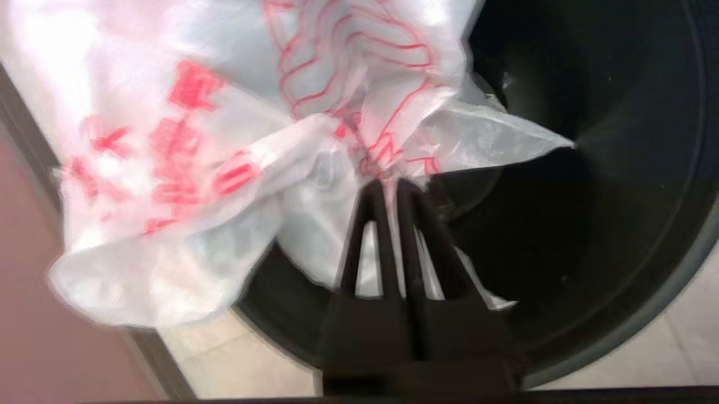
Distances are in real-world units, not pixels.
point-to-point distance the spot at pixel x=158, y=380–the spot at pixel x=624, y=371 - 0.60 m
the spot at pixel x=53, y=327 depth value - 0.42 m
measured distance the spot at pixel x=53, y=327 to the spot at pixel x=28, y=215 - 0.14 m
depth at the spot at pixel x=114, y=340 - 0.48 m
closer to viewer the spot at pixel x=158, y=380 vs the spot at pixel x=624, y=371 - the spot at pixel x=624, y=371
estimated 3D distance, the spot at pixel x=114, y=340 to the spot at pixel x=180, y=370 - 0.10 m
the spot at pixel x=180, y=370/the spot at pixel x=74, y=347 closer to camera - the spot at pixel x=74, y=347
